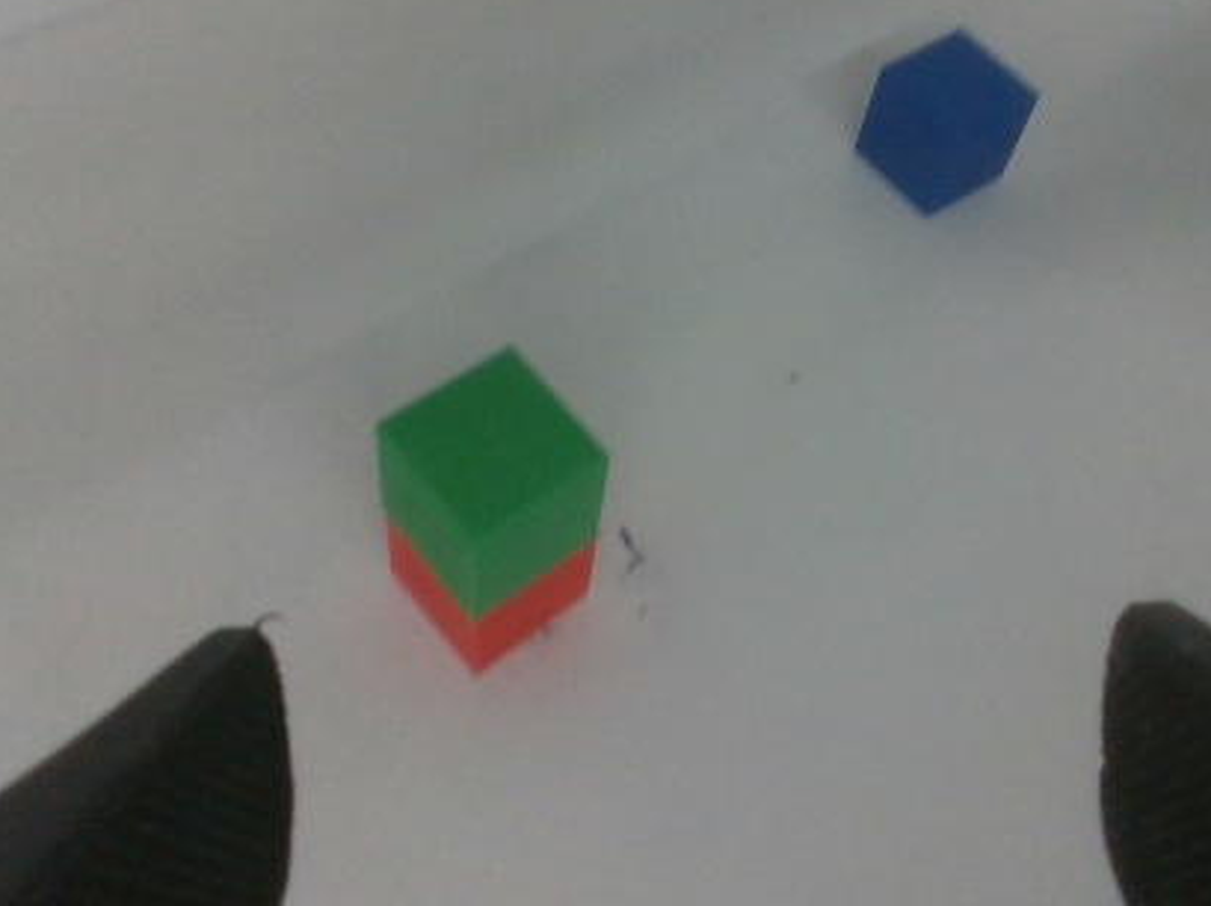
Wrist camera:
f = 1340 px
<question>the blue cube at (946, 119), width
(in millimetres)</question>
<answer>approximately 71 mm</answer>
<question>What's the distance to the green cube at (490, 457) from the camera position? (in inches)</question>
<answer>approximately 15.8 in</answer>
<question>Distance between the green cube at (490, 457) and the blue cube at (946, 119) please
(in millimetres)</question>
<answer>approximately 278 mm</answer>
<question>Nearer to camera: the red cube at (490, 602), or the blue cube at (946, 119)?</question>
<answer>the red cube</answer>
